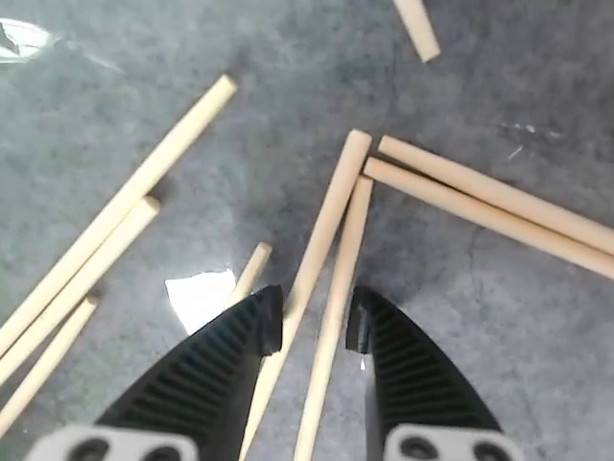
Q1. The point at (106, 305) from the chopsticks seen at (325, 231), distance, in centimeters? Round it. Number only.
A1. 7

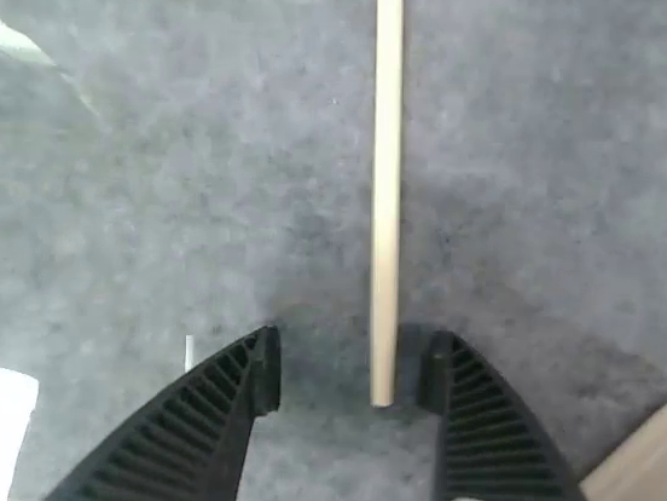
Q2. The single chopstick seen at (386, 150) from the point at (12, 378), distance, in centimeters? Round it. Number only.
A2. 10

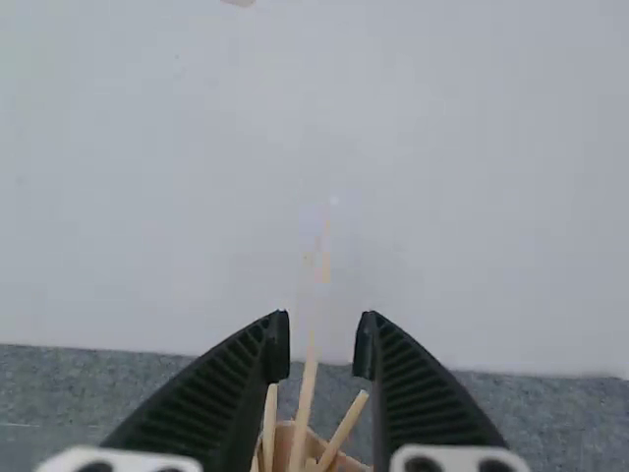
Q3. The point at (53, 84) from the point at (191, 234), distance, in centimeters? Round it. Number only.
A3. 15

